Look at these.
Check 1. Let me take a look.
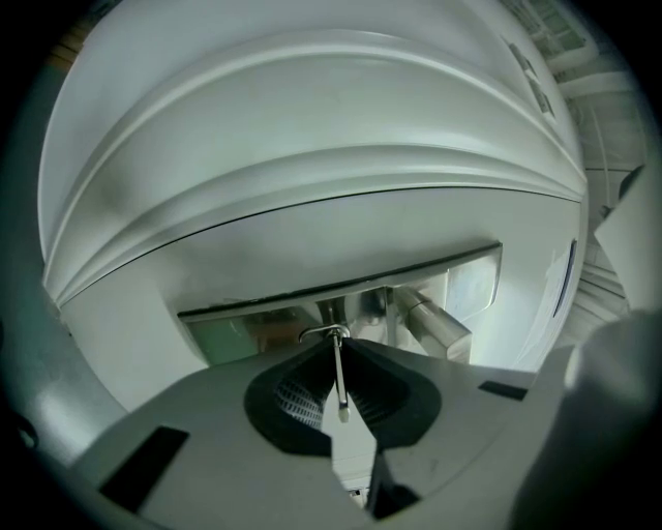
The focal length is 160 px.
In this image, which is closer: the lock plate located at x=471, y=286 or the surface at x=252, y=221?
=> surface at x=252, y=221
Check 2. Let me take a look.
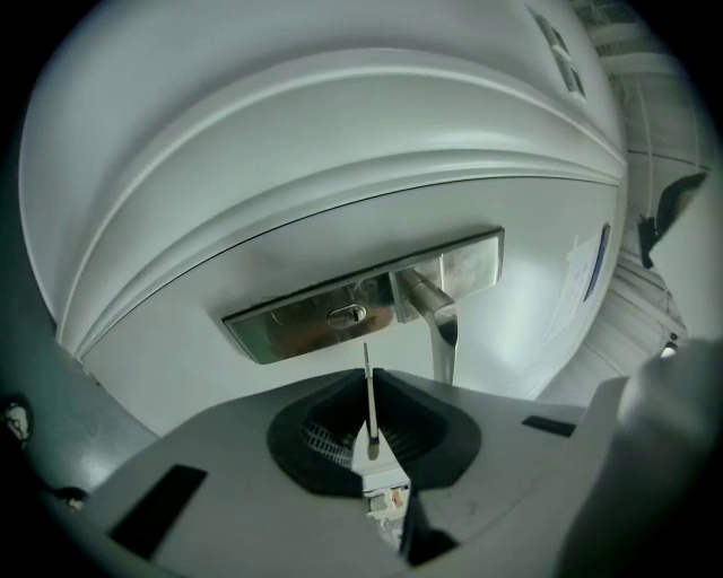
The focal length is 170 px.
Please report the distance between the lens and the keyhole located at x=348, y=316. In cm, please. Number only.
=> 15.8
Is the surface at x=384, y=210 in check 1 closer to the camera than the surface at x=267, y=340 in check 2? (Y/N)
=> Y
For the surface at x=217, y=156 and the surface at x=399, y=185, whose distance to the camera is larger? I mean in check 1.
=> surface at x=399, y=185
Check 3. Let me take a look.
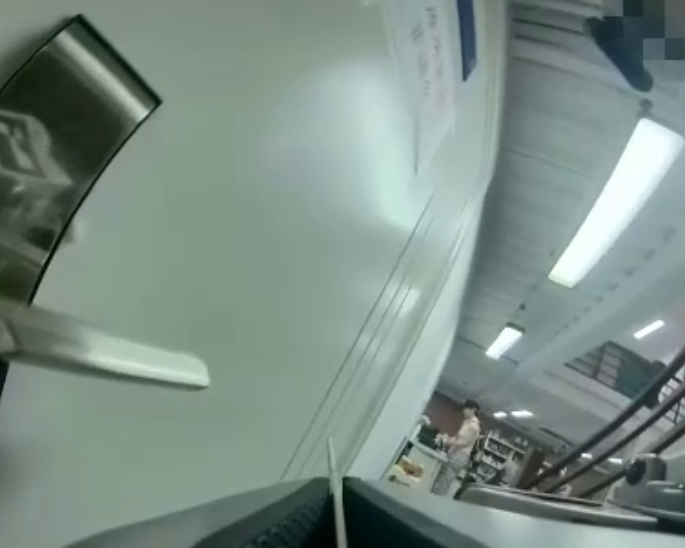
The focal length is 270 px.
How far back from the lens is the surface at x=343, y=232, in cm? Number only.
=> 35.2
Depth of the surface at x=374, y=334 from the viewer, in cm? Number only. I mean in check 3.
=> 57.7
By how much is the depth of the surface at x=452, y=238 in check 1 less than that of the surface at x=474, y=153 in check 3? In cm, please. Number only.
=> 75.7
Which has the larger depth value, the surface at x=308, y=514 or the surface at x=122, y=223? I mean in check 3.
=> surface at x=122, y=223
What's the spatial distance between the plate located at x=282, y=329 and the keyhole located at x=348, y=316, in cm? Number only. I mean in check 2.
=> 6.4
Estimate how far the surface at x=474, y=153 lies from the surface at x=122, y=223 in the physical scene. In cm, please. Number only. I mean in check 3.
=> 98.9
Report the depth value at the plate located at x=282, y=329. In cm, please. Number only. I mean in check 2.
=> 15.0
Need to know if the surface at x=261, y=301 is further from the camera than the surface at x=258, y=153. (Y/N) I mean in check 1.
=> Y
